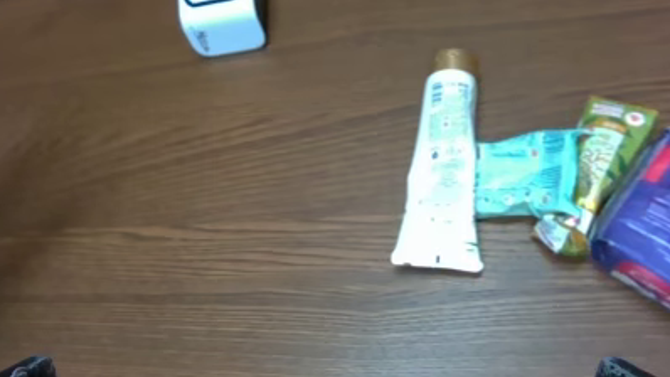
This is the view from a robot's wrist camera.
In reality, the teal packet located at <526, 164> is 81 mm wide.
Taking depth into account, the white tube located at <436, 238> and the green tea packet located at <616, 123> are 174 mm apart.
